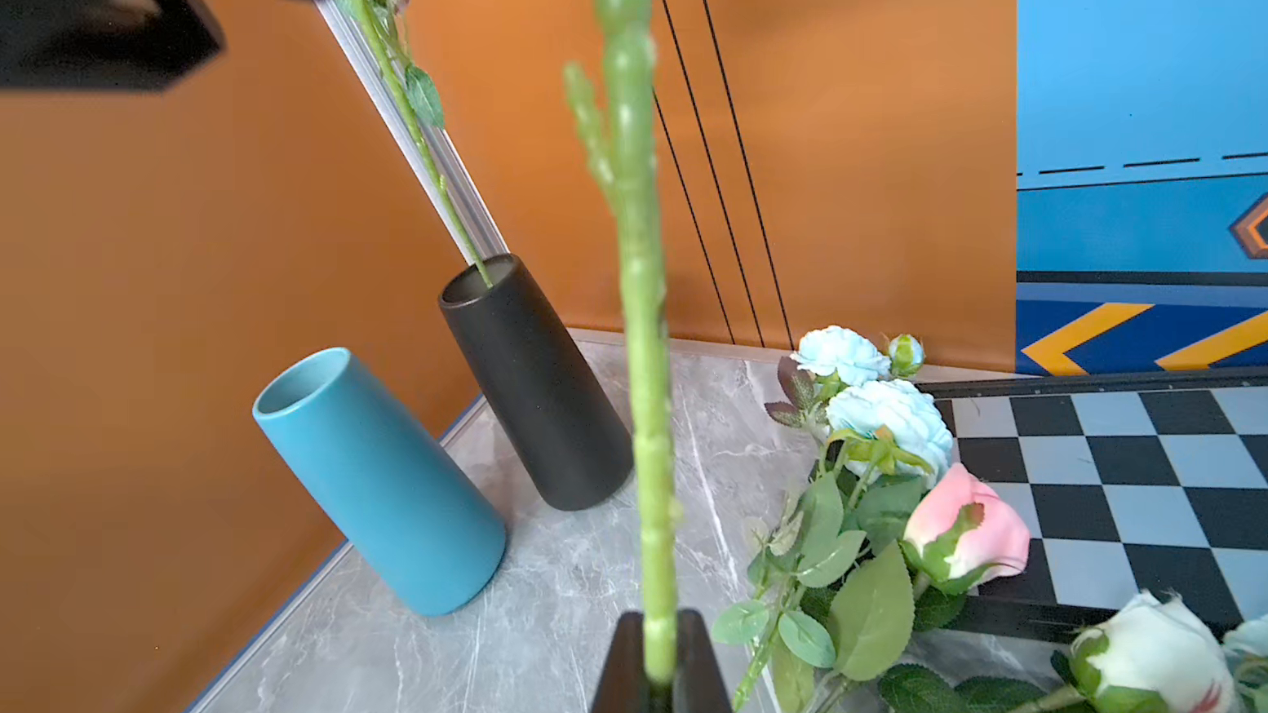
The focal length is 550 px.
Set the gripper width for the black vase located at (554, 409): how wide is it?

The true width of the black vase located at (554, 409) is 3.2 inches.

Given the black vase located at (554, 409) and the pink flower located at (967, 535), return the one closer to the camera.

From the camera's viewpoint, the closer of the black vase located at (554, 409) and the pink flower located at (967, 535) is the pink flower.

How far would I have to move to get from the black vase located at (554, 409) to the pink flower located at (967, 535) in a straight line?

Taking depth into account, the black vase located at (554, 409) and the pink flower located at (967, 535) are 11.5 inches apart.

